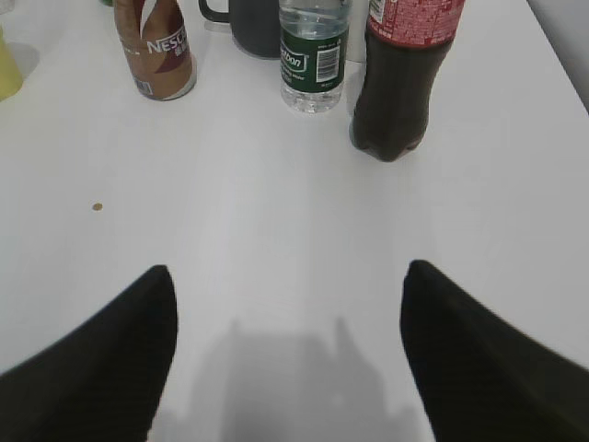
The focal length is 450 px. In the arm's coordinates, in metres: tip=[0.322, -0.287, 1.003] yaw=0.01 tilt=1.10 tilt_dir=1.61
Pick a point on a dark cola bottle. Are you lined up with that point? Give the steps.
Dark cola bottle: pixel (402, 75)
Going straight down, the gripper lands at: (306, 432)
Gap right in the picture ≈ 0.072 m
Gap up in the picture ≈ 0.196 m
Picture right, in the arm's axes = (cos(yaw), sin(yaw)) = (cos(0.01), sin(0.01)) = (1.000, 0.010)
Picture up, in the arm's axes = (-sin(yaw), cos(yaw)) = (-0.010, 1.000)
Move = gap right × picture right + gap up × picture up = 0.072 × (1.000, 0.010) + 0.196 × (-0.010, 1.000) = (0.070, 0.197) m
Goal = tip + move = (0.322, -0.287) + (0.070, 0.197) = (0.392, -0.090) m
Length of the move = √(0.070² + 0.197²) = 0.209 m
Lined up (within 0.02 m)? 0.209 ≥ 0.02, so no
